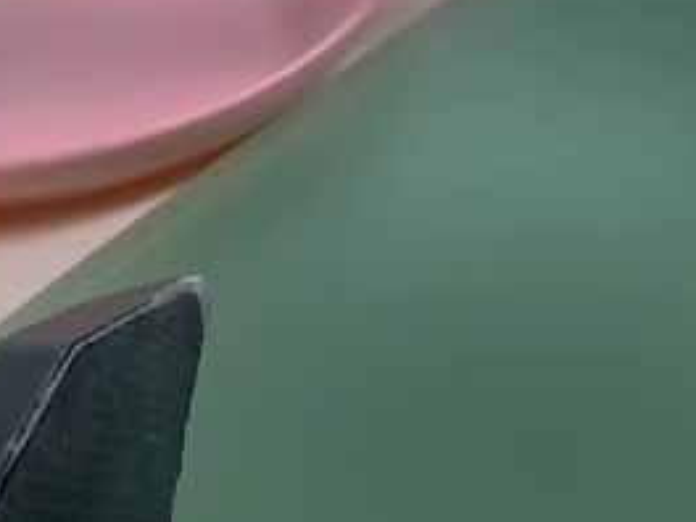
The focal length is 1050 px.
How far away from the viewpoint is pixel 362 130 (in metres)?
0.270

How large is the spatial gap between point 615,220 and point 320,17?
0.118 meters

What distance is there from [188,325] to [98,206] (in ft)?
0.549

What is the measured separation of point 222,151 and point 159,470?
0.187 metres

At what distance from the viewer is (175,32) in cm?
31.5

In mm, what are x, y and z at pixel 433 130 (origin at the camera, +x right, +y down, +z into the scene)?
(22, -34, 267)

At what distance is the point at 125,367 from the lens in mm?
85

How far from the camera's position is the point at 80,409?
7.6 cm

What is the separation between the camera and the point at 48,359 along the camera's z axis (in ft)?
0.251

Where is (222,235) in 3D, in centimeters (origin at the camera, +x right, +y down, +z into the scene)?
(-2.8, -0.6, 24.4)

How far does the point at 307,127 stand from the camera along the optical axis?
10.75 inches

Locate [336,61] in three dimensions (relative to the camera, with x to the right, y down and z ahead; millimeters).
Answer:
(-3, -54, 282)

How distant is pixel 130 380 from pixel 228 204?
169 millimetres

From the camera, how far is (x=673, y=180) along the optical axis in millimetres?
243

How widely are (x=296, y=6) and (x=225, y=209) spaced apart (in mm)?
93

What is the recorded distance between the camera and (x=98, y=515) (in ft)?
0.255

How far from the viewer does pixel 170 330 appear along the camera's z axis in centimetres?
9.4
